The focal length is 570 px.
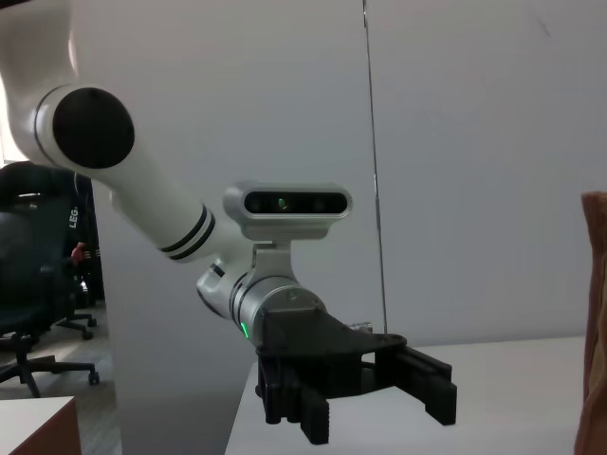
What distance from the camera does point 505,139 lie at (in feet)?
2.509

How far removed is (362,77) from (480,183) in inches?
8.33

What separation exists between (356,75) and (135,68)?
0.294 m

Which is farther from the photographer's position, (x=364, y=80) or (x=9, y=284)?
(x=9, y=284)

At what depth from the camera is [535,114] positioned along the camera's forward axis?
2.493ft

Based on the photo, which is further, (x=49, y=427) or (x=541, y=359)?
(x=49, y=427)

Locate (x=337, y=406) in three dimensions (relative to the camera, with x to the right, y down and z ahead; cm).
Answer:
(3.0, 19.4, 63.1)

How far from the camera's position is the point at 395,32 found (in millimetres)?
756

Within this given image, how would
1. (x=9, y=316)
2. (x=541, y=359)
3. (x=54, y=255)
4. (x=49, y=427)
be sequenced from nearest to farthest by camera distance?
(x=541, y=359) < (x=49, y=427) < (x=9, y=316) < (x=54, y=255)

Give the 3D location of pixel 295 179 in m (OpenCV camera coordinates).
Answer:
(-0.020, -0.067, 0.780)

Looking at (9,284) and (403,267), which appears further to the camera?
(9,284)

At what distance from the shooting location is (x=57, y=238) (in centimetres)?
303.4

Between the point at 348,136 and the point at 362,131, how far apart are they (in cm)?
2.0

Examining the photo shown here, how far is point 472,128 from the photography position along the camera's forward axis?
76.5 centimetres

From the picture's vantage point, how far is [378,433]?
0.564 m

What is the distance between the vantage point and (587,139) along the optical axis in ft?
2.492

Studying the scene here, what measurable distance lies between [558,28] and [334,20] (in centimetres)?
28.9

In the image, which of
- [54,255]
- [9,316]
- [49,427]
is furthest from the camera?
[54,255]

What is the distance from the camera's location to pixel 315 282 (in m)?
0.796

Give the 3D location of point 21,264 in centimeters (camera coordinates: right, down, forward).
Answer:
(-136.8, 17.1, 275.0)

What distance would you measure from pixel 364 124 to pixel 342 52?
0.098 metres

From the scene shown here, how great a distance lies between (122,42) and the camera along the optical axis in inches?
30.14

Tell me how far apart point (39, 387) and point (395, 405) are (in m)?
2.660
